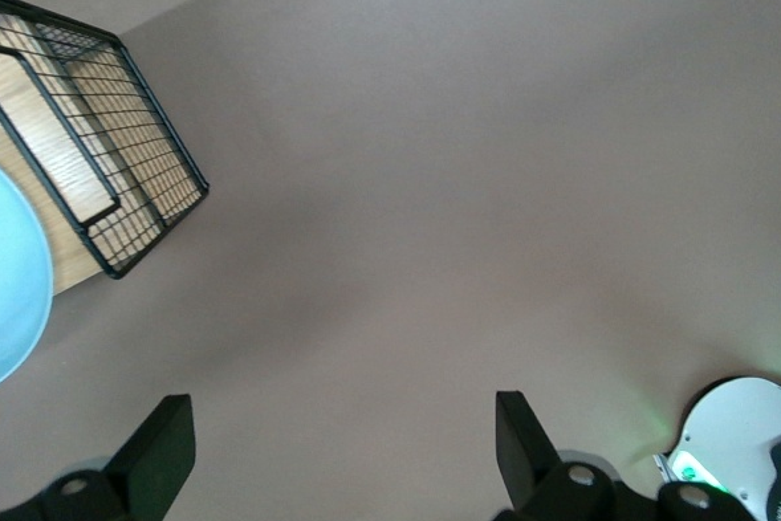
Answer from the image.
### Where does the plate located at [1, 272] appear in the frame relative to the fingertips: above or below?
The plate located at [1, 272] appears above the fingertips in the frame.

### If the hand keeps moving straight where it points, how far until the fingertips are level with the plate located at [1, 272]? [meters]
Estimated 0.158 m.

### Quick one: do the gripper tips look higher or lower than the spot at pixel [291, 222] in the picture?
In the picture, the gripper tips appear lower than the spot at pixel [291, 222].

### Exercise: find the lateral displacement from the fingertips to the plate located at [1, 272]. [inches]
About 8.8 in to the left, I think.

